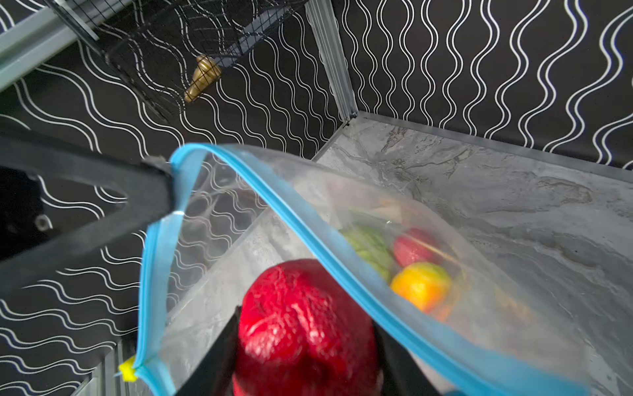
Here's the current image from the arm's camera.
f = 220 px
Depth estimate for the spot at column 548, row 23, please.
272 mm

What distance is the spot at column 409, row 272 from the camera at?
256 mm

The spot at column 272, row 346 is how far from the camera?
68 mm

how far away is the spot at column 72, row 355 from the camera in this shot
405 mm

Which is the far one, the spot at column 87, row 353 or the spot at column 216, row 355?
The spot at column 87, row 353

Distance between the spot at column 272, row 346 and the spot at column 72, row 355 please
586 mm

